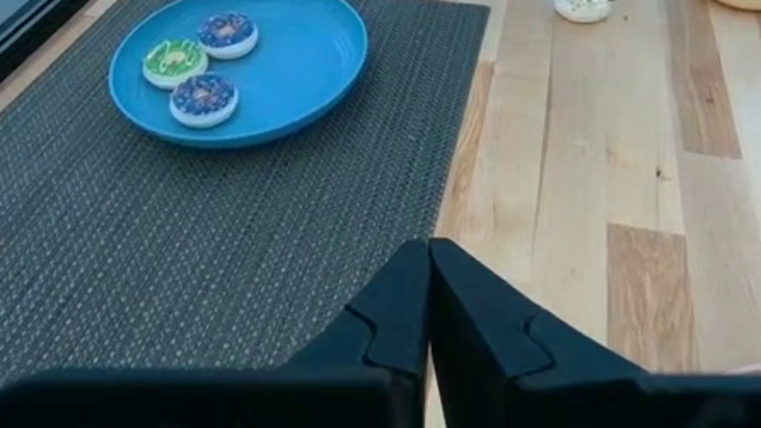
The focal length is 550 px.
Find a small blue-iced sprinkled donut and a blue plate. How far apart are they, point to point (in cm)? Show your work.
Small blue-iced sprinkled donut: at (203, 98), depth ≈ 40.5 cm
Blue plate: at (296, 74), depth ≈ 44.0 cm
Difference in the image plane ≈ 6.7 cm
Depth difference = 44.0 − 40.5 = 3.5 cm
Distance = √(difference in the image plane² + depth difference²) = √(6.7² + 3.5²) = 7.6 cm
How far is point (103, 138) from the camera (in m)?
0.407
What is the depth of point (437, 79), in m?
0.442
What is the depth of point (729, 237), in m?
0.335
